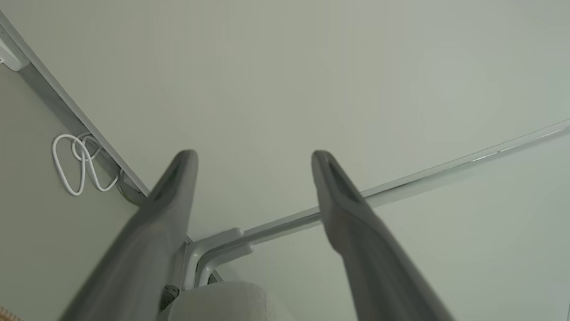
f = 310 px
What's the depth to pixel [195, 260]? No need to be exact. 97 centimeters
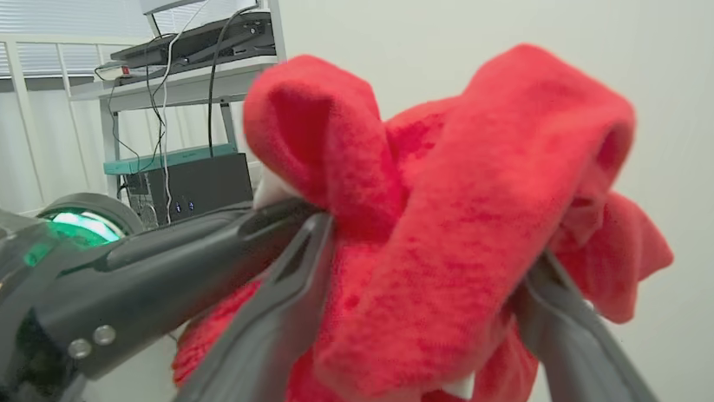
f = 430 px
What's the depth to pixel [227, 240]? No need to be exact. 12 centimeters
